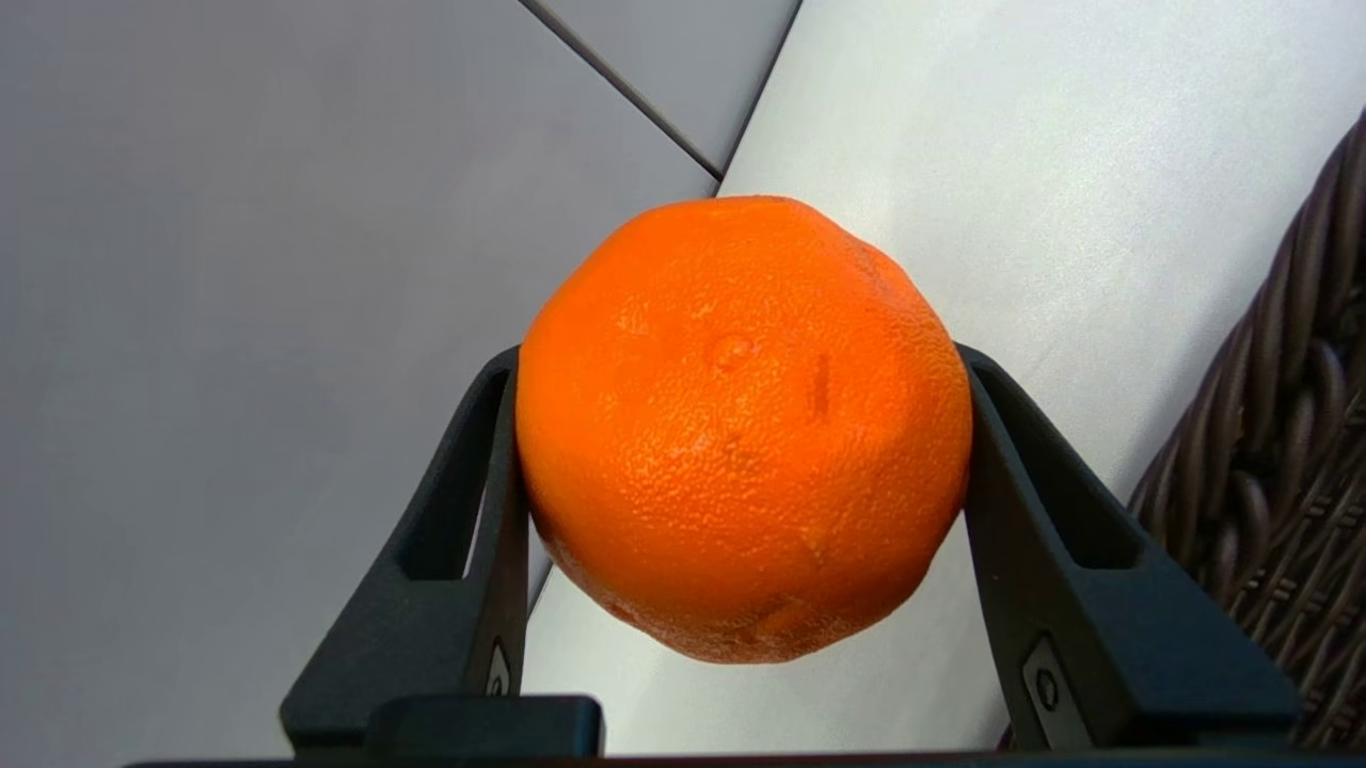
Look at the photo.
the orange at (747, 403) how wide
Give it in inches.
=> 2.4 inches
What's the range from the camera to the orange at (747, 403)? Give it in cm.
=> 7.8 centimeters
